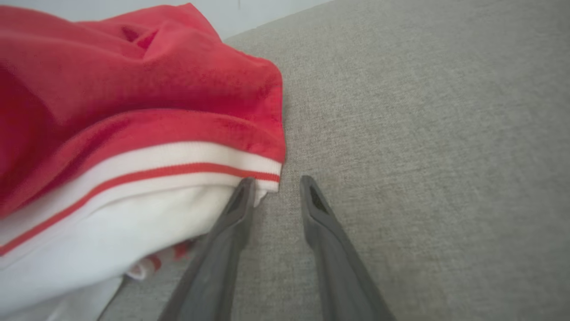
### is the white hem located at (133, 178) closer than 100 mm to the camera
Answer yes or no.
yes

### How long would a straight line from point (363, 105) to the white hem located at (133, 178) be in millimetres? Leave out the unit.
111

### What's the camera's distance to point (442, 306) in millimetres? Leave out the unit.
67

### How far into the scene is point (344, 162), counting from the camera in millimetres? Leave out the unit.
102

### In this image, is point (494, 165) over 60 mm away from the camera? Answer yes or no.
yes

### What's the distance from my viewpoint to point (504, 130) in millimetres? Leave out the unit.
87

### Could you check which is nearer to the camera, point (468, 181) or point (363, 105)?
point (468, 181)

